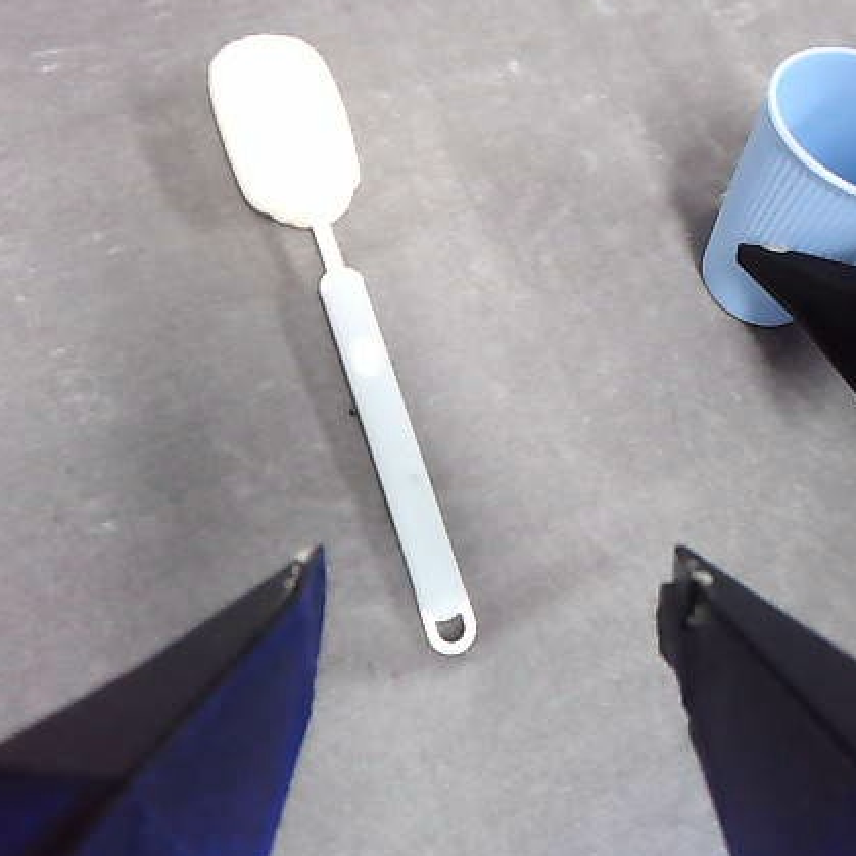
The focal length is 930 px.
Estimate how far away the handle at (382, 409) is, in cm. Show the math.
Real size ≈ 16.8 cm
Edge pixels: (338, 265), (458, 652)
Size in the image = √((458 − 338)² + (652 − 265)²) = 405 px
Distance = focal length × real size ÷ size in the image = 930 × 16.8 ÷ 405 = 38.6 cm
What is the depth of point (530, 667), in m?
0.357
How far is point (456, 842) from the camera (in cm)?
32.6
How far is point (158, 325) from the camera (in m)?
0.391
